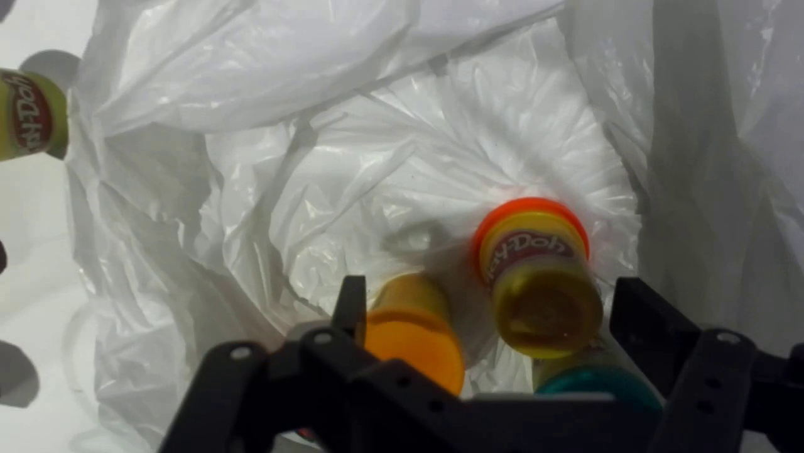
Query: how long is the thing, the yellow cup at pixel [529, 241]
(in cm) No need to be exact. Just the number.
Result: 7
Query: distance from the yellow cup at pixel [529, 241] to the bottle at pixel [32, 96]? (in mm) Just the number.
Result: 227
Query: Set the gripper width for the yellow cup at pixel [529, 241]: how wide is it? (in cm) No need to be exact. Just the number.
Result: 4
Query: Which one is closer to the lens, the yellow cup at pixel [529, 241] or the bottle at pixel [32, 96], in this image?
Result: yellow cup
